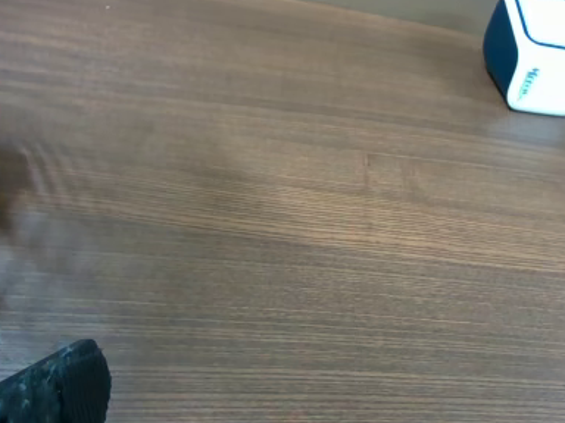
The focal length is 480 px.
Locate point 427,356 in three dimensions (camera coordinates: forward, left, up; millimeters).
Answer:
(256, -80, -80)

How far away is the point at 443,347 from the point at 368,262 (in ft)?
0.23

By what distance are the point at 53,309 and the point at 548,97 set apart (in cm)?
44.6

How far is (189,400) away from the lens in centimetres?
23.2

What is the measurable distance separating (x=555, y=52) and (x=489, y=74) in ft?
0.28

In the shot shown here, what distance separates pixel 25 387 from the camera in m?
0.08

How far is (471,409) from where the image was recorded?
0.24 meters

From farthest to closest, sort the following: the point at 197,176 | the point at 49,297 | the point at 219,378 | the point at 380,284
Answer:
1. the point at 197,176
2. the point at 380,284
3. the point at 49,297
4. the point at 219,378

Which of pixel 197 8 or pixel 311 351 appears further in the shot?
pixel 197 8

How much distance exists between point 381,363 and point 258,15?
0.41 meters

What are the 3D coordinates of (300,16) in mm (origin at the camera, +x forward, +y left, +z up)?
(537, -22, 221)

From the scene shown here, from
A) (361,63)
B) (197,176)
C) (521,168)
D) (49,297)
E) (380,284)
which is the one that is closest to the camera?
(49,297)

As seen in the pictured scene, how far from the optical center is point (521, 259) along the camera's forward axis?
31.3 centimetres

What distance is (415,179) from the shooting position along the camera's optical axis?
0.36 m

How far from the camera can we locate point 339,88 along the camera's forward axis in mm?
441

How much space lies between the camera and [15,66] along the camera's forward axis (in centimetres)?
40.4

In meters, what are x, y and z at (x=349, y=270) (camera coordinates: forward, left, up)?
(0.293, -0.042, -0.037)

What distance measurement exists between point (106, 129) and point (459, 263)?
0.27 meters

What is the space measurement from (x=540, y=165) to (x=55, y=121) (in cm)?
38.9

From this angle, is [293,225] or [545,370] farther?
[293,225]

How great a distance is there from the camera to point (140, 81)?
16.15 inches

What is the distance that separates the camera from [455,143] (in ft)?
1.32
